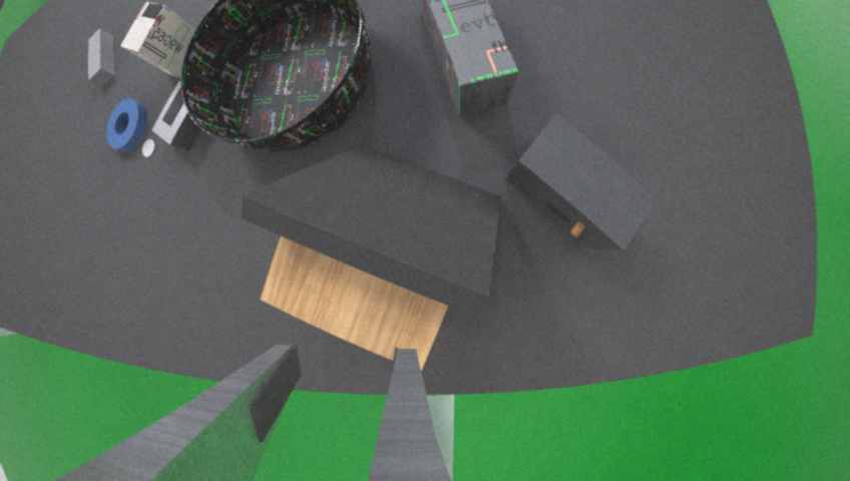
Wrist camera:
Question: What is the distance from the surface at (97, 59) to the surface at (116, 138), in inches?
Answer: ~6.1 inches

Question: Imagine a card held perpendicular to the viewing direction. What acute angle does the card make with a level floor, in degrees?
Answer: ~4°

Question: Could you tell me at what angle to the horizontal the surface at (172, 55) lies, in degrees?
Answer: ~90°

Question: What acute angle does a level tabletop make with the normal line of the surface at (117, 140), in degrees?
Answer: ~90°

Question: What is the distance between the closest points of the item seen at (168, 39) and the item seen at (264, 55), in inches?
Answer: ~2.4 inches

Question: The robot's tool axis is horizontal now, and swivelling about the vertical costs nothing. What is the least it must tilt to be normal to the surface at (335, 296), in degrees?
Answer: ~90°

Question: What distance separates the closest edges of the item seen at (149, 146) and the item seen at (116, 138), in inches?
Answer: ~0.5 inches

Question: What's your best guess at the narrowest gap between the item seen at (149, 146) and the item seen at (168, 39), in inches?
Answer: ~3.4 inches

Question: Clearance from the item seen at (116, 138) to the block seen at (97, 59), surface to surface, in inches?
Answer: ~3.2 inches

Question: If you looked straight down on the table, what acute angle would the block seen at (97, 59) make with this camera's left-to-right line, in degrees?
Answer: ~66°

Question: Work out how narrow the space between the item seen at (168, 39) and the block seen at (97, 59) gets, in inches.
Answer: ~5.3 inches

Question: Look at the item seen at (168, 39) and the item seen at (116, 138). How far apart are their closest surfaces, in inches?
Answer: ~2.2 inches

